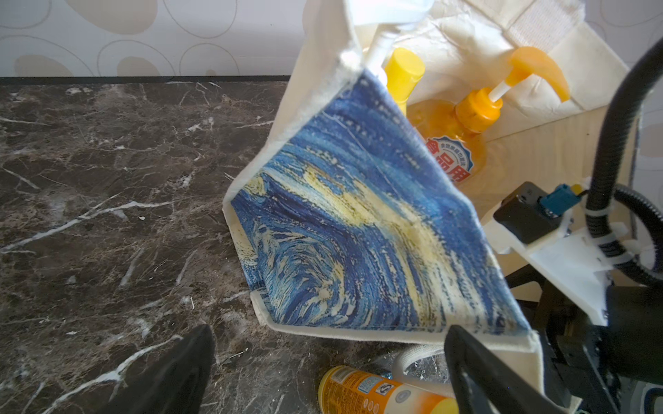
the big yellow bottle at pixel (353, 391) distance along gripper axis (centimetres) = 4.7
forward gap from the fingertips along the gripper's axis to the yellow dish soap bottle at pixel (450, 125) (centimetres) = 19.4
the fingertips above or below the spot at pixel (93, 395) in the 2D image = above
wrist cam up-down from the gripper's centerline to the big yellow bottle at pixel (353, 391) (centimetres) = 13.3 down
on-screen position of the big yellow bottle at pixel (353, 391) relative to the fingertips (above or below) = below
